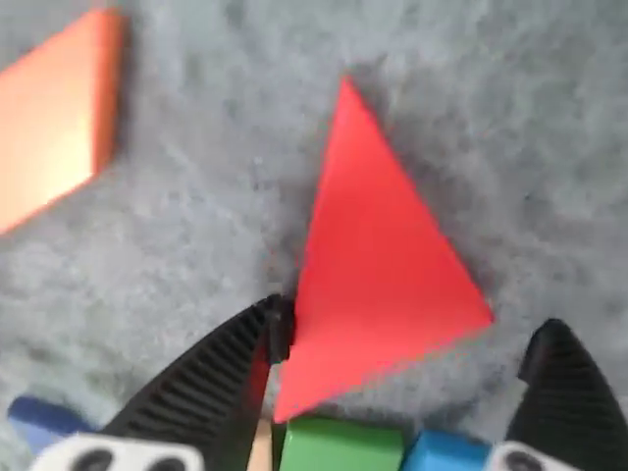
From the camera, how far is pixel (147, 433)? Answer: ~0.080 meters
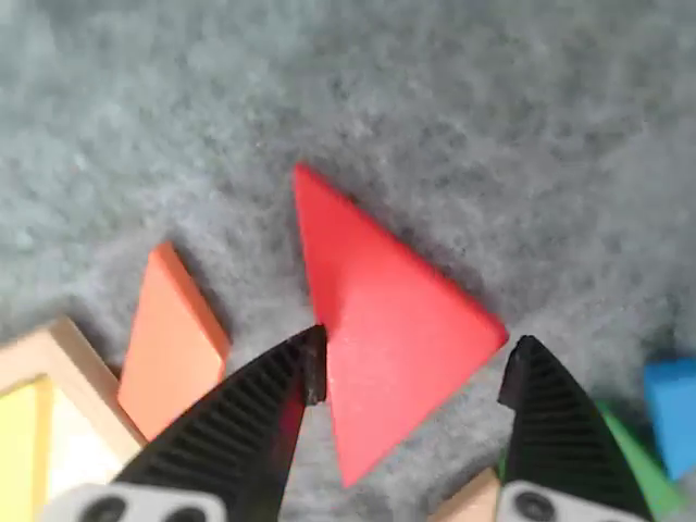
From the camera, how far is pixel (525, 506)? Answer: ~0.073 meters
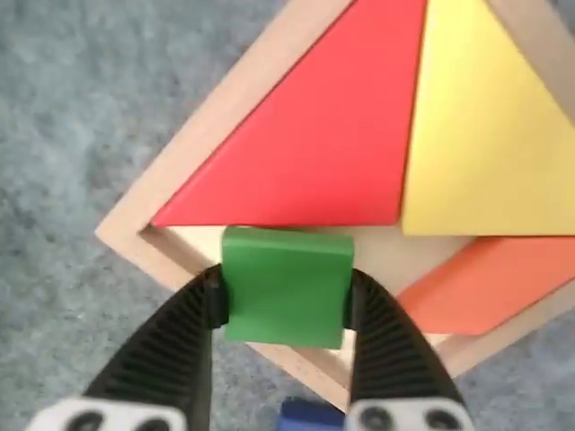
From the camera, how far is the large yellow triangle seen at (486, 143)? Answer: ~0.106 meters
